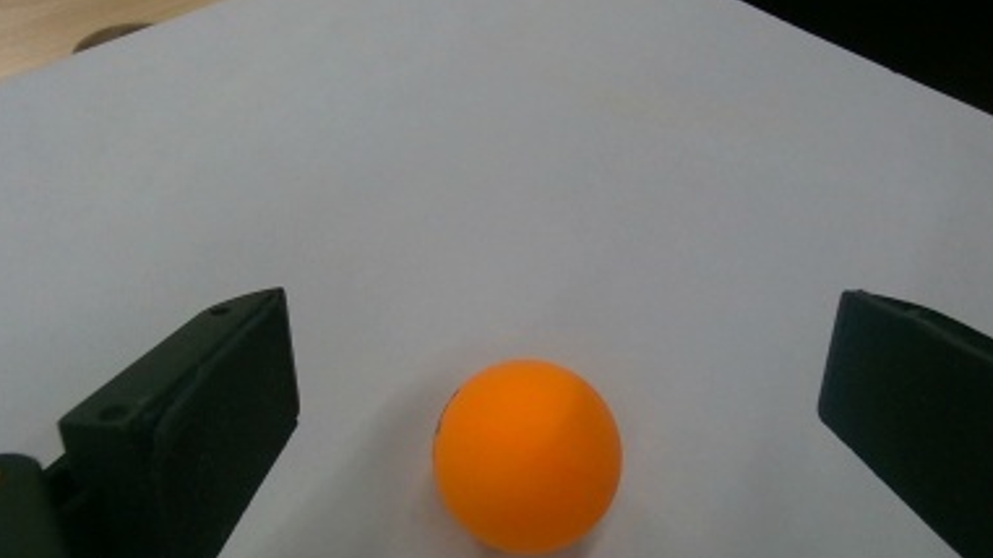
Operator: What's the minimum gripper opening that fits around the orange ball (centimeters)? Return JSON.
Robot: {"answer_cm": 3.8}
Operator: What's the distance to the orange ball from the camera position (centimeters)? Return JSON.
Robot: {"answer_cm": 10.8}
